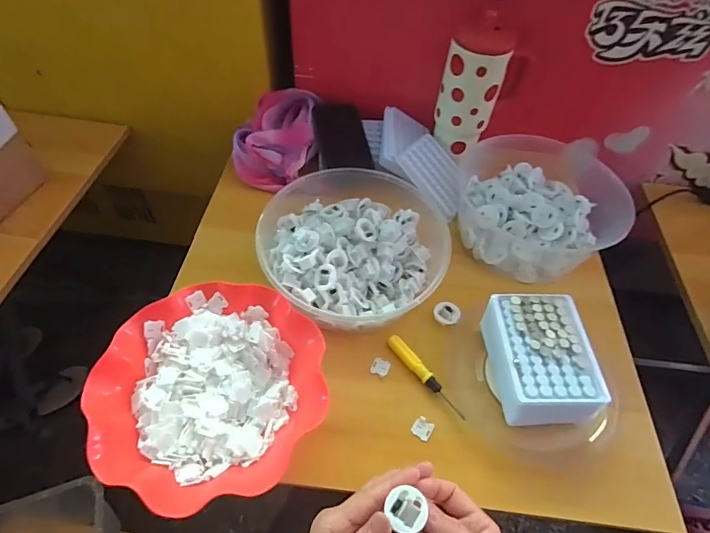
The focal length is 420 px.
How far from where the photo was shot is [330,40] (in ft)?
2.314

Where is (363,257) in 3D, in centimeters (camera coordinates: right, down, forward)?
(1.0, -1.1, 54.1)

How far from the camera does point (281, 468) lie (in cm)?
37.5

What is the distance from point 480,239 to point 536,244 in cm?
7.9

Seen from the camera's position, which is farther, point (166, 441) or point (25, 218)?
point (25, 218)

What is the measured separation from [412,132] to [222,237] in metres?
0.348

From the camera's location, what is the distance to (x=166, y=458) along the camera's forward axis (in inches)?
15.83

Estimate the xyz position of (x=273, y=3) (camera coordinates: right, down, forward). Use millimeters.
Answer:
(-131, -424, 679)

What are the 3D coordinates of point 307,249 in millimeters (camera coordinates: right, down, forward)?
(-57, -20, 515)

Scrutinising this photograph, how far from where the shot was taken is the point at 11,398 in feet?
3.278

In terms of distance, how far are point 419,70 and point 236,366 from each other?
0.592 m

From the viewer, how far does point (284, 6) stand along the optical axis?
68.3cm

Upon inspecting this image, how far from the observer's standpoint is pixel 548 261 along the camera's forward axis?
594 millimetres

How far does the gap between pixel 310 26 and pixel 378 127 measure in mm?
192

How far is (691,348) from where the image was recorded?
26.68 inches

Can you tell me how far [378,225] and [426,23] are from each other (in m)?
0.399

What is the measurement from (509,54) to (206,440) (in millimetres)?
605

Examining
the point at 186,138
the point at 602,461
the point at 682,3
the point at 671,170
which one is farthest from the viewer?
the point at 186,138

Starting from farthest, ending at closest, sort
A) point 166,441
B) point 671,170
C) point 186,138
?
point 186,138 → point 671,170 → point 166,441

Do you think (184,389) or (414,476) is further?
(184,389)

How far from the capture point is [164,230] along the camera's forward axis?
4.271 ft

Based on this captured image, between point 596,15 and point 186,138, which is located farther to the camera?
point 186,138

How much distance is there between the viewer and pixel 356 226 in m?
0.542
